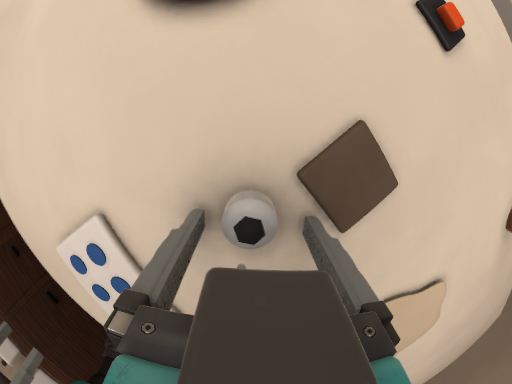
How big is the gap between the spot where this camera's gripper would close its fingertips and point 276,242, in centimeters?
3.0

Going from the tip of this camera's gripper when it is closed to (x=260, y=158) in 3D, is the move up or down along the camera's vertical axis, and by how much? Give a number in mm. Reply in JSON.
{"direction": "up", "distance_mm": 50}

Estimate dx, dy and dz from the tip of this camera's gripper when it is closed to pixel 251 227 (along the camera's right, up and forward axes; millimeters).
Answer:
(-2, 1, -34)

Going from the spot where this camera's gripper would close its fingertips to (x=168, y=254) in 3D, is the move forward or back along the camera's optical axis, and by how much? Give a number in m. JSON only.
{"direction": "back", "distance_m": 0.068}

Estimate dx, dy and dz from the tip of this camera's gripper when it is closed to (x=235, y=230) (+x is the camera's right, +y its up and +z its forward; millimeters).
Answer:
(-12, -1, -31)

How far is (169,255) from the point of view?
98 mm

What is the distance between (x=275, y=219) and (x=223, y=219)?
36 mm

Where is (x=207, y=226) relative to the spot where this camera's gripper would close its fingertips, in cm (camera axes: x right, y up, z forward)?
(-4.0, -0.5, 0.7)

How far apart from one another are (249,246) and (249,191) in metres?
0.04

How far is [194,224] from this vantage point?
13.6 centimetres

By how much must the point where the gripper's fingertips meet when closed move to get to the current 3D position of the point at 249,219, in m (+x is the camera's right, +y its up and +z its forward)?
(-0.003, 0.007, -0.033)

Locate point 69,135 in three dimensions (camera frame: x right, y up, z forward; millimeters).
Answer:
(-187, 57, 144)

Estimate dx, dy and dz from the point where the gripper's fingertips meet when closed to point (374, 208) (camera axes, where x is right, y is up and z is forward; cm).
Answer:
(11.1, 0.9, 0.5)

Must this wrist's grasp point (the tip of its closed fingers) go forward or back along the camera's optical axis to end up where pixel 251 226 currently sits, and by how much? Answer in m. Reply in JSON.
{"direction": "back", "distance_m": 0.033}

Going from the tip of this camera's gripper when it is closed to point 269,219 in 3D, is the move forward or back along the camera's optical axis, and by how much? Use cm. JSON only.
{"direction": "back", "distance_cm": 2.8}

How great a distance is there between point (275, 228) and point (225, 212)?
37mm

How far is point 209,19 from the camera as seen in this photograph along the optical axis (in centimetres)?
12.2

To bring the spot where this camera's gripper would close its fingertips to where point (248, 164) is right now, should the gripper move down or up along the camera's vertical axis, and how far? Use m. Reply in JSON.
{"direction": "up", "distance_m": 0.045}

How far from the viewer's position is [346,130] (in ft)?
0.49

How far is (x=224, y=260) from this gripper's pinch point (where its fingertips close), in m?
0.05
